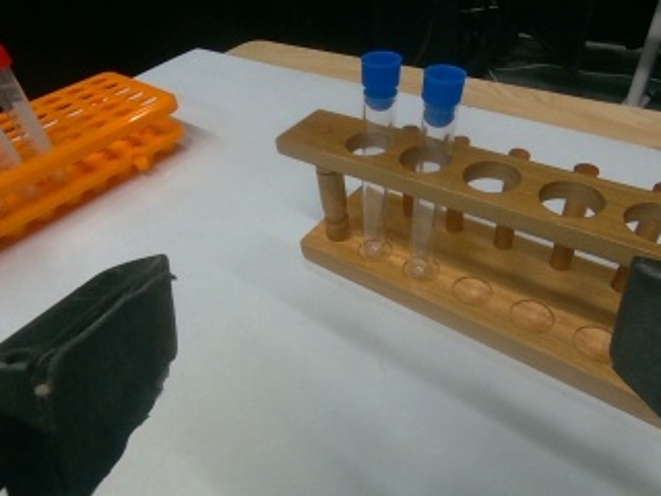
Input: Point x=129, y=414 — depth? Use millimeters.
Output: 72 mm from the camera.
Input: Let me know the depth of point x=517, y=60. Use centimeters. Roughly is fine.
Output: Roughly 188 cm from the viewpoint.
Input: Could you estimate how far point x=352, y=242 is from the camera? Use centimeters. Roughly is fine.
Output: That's 26 cm.
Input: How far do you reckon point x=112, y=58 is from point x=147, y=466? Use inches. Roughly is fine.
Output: Around 46 in, point to point.
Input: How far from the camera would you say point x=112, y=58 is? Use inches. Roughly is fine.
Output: Close to 44 in.
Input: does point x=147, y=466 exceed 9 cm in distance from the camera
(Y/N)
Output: Y
